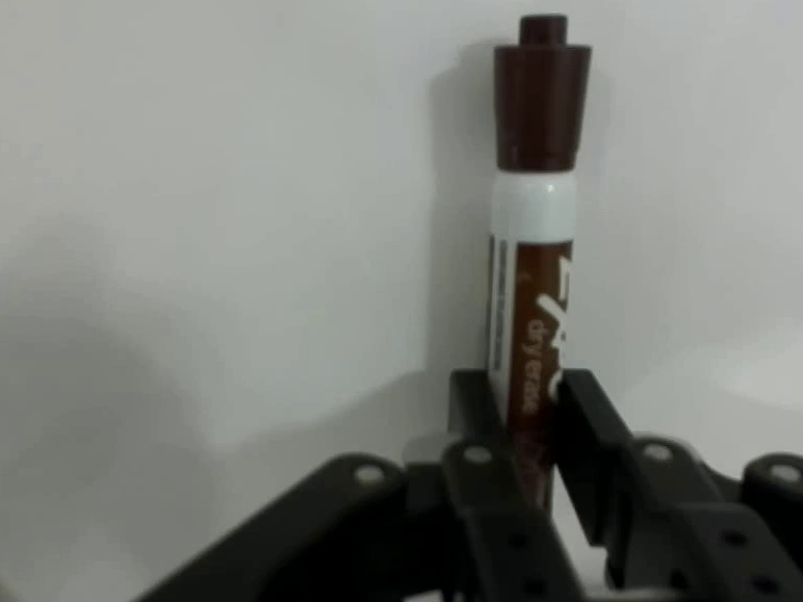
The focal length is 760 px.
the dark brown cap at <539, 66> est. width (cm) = 1.7
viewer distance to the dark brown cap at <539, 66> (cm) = 14.0
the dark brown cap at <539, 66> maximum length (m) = 0.029
